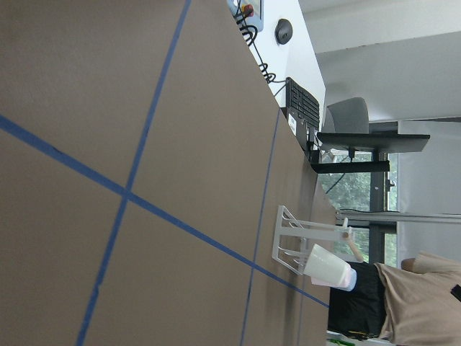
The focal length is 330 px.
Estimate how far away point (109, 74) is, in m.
0.37
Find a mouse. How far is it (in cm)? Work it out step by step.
Position in the image: (284, 29)
Endpoints: (283, 19), (283, 44)
Apparent size = 44 - 19 = 25 px
True size ~ 8.6 cm
Distance from the camera = focal length * true size / apparent size = 330 * 8.6 / 25 = 113.5 cm
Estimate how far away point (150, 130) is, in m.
0.43
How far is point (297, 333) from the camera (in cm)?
96.7
